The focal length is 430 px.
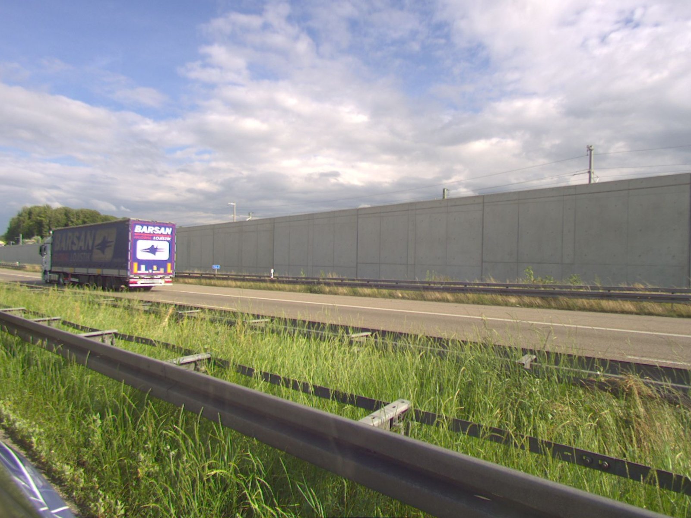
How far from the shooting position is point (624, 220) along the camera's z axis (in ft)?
67.1

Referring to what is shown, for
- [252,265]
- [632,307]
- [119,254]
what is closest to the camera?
[632,307]

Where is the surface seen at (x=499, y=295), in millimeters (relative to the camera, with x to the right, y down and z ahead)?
(6732, 1542, 18540)

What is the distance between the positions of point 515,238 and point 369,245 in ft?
35.1

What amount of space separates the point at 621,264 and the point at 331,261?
1988cm

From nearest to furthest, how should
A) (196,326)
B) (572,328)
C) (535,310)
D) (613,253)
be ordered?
(196,326) → (572,328) → (535,310) → (613,253)

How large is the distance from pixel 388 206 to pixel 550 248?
11.5 meters

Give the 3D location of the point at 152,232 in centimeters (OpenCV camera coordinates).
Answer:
(-981, -130, 2252)

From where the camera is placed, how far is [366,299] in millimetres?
22121

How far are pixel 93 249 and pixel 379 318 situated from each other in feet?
72.4

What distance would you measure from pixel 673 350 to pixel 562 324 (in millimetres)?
3754

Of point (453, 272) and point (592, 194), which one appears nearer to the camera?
point (592, 194)

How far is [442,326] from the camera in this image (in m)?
11.2

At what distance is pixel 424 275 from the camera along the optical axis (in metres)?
28.2

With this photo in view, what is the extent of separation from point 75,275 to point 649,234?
3659 cm

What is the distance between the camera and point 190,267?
23988mm

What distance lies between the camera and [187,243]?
23.8m

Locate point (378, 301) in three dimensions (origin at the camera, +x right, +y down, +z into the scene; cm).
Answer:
(158, 198, 2057)

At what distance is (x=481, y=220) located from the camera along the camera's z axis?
83.7 ft

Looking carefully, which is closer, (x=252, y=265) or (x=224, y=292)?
(x=224, y=292)

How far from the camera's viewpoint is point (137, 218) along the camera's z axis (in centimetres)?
2333

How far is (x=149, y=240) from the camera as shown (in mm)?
22358

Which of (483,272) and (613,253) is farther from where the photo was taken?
(483,272)
